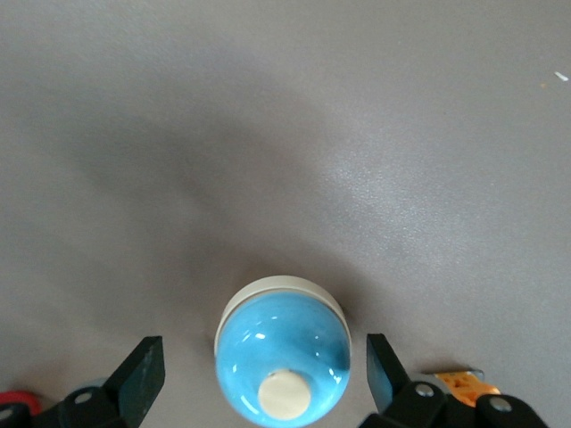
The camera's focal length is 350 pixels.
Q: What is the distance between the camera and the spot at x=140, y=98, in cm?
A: 15.1 centimetres
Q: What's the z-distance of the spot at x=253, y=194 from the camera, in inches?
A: 6.2 inches
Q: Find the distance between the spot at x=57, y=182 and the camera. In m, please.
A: 0.157 metres
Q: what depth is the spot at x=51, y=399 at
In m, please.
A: 0.174 metres
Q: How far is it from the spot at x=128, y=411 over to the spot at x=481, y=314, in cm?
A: 15.7 centimetres
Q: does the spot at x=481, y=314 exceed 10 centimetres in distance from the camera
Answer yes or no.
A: yes
